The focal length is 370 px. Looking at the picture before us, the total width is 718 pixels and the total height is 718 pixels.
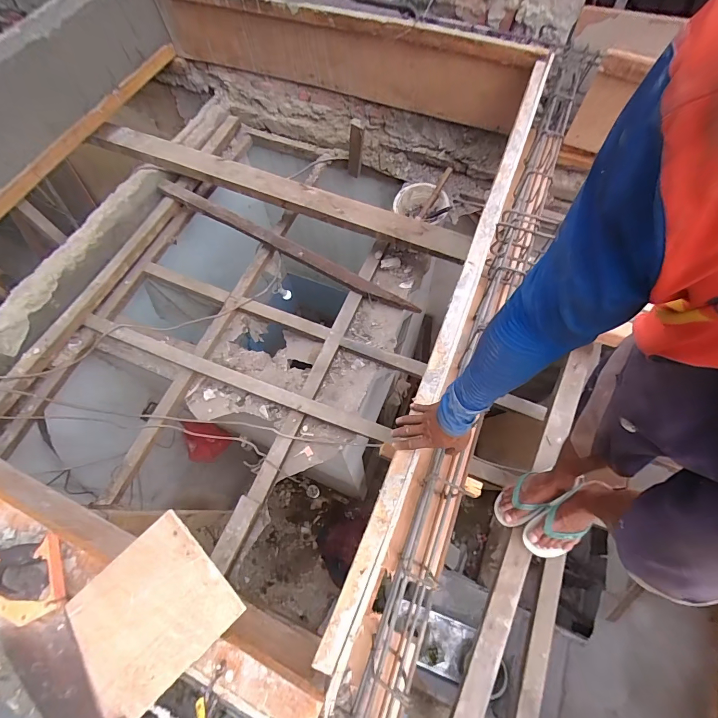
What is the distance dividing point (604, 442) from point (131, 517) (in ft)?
4.76

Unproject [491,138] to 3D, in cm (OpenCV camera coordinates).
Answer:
(58.7, -97.2, 162.1)

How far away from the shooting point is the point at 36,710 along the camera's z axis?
0.57 metres

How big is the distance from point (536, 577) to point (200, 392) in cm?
138.5

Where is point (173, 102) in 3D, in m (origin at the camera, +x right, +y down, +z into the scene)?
(-1.075, -1.489, 2.153)

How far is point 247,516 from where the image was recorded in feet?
4.12

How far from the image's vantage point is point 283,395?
1397 mm

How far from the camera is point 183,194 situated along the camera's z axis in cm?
170.8

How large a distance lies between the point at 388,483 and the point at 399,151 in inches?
66.97

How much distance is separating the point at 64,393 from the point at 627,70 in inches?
105.00

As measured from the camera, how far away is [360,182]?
2.00m

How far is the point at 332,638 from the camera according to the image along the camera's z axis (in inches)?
23.75

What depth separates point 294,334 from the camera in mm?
1608

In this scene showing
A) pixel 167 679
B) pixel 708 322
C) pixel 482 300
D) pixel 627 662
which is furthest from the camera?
pixel 627 662

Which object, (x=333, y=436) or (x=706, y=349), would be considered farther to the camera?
(x=333, y=436)

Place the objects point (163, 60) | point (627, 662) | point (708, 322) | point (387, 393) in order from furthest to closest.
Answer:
point (387, 393)
point (163, 60)
point (627, 662)
point (708, 322)

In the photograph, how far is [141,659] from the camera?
1.895ft

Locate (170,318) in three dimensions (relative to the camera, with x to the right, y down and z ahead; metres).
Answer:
(-0.974, -0.207, 1.913)

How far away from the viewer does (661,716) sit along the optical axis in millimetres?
1167

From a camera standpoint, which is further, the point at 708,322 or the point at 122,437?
the point at 122,437

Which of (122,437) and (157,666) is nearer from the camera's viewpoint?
(157,666)

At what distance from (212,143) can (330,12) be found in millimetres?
801

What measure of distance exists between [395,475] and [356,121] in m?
1.72
